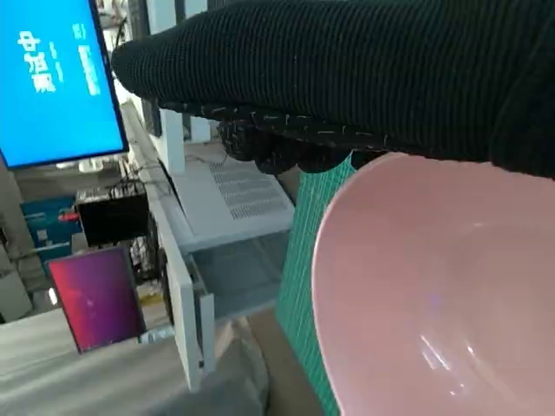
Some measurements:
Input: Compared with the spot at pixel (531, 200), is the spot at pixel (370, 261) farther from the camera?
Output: Yes.
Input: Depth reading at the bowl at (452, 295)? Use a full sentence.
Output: The bowl at (452, 295) lies at roughly 0.175 metres from the camera.
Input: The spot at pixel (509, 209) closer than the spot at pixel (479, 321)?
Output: Yes.
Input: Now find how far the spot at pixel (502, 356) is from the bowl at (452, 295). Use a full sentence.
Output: The bowl at (452, 295) and the spot at pixel (502, 356) are 0.032 metres apart.
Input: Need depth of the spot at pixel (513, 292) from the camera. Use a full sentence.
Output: From the lens, the spot at pixel (513, 292) is about 0.151 metres away.
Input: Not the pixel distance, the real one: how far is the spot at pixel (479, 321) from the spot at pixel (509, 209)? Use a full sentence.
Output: The segment joining the spot at pixel (479, 321) and the spot at pixel (509, 209) has a length of 0.061 metres.
